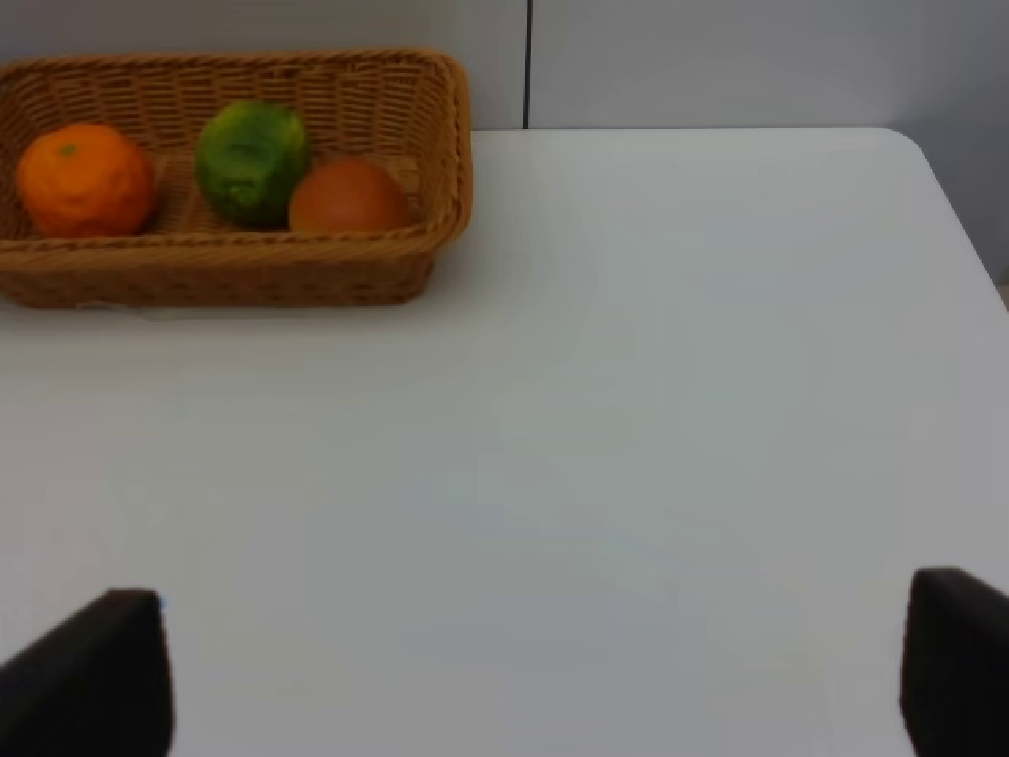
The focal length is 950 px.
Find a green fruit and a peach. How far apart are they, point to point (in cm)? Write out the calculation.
Green fruit: pixel (254, 158), depth ≈ 54.3 cm
Peach: pixel (349, 196), depth ≈ 53.2 cm
Offset across the image ≈ 6.0 cm
Depth offset = 54.3 - 53.2 = 1.1 cm
Distance = √(offset across the image² + depth offset²) = √(6.0² + 1.1²) = 6.1 cm
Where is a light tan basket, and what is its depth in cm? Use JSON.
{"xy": [238, 273], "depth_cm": 51.7}
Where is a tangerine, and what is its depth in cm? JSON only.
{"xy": [84, 177], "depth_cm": 53.3}
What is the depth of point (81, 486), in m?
0.467
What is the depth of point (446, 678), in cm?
39.8
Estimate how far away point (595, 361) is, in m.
0.527
